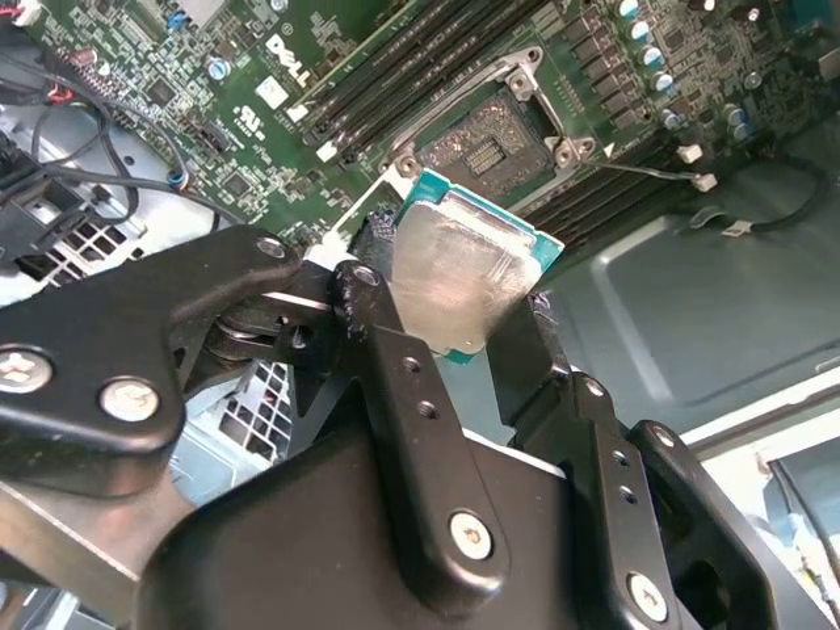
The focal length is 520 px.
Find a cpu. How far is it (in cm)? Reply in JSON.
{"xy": [454, 263], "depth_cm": 14.3}
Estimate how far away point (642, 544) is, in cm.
7.5
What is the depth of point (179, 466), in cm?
31.4
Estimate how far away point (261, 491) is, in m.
0.062
